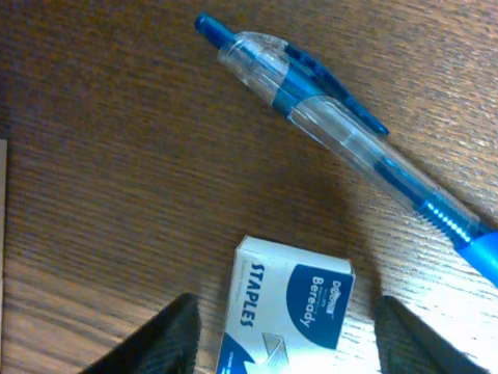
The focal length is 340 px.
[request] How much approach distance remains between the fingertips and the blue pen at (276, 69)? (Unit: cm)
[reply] 1.6 centimetres
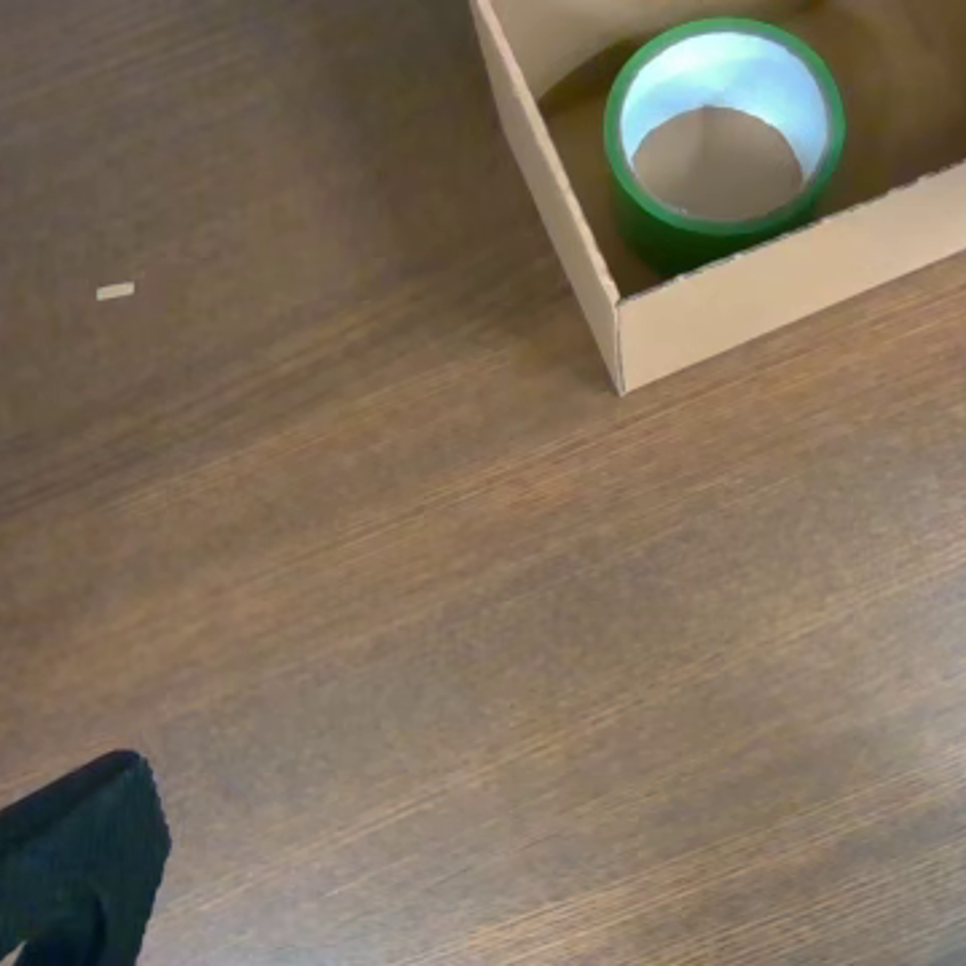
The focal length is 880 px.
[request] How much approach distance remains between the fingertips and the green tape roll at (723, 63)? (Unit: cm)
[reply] 31.5 centimetres
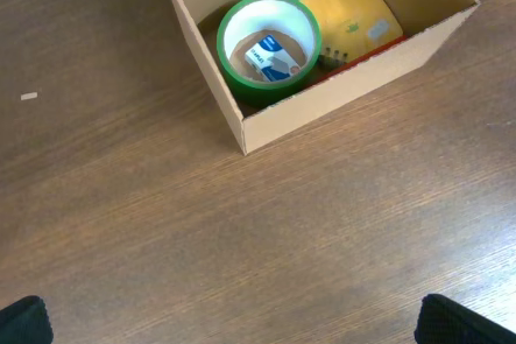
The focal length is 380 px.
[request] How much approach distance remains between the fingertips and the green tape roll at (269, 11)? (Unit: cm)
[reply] 30.7 centimetres
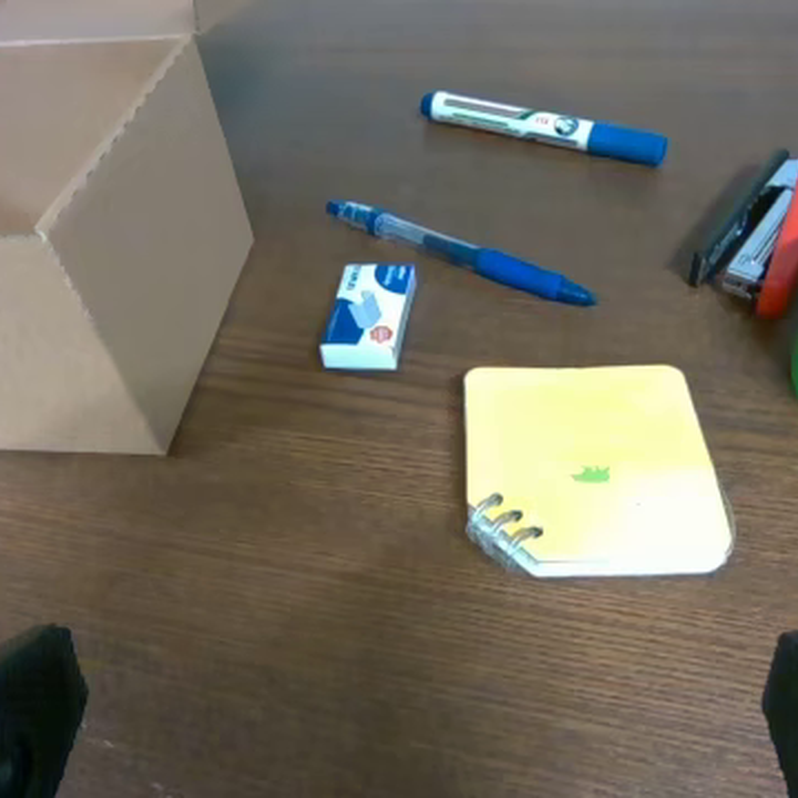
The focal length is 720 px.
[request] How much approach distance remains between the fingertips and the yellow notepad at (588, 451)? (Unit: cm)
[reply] 14.4 centimetres
